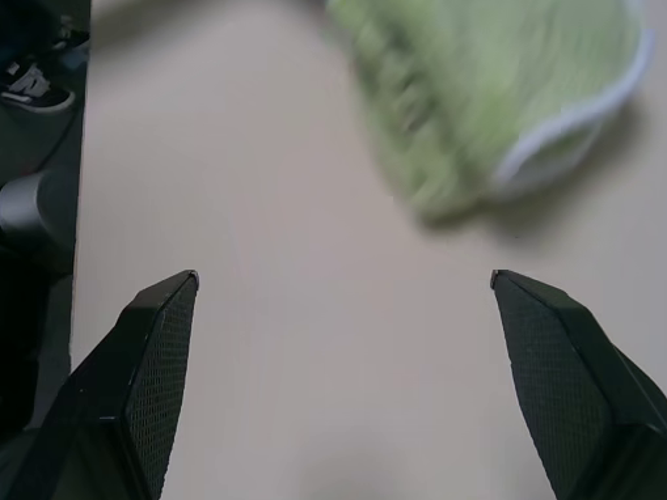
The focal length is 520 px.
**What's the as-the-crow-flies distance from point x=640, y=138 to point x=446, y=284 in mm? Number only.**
111

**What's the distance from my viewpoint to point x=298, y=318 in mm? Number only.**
233

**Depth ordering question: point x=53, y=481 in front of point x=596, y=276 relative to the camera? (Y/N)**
Y

